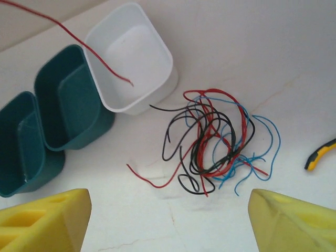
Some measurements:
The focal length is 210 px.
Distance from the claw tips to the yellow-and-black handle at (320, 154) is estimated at 0.287 metres.
